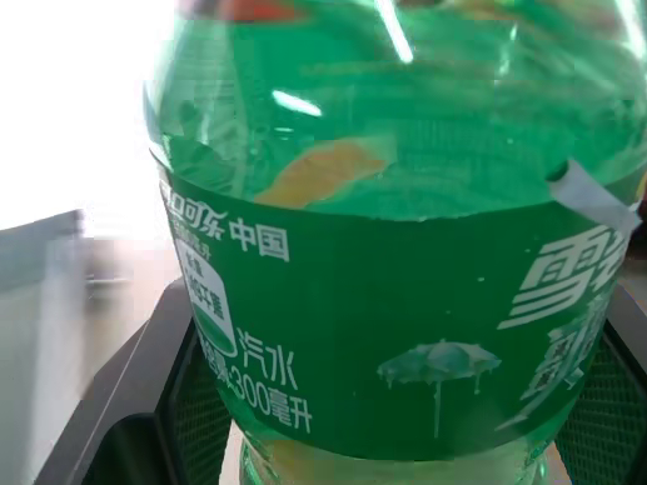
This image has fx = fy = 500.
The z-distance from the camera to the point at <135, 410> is 61 millimetres.
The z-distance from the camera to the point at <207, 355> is 66 millimetres.
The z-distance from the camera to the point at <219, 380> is 66 millimetres.
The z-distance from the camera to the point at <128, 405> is 62 millimetres.
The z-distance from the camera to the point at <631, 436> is 65 millimetres.
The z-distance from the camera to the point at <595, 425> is 72 millimetres.
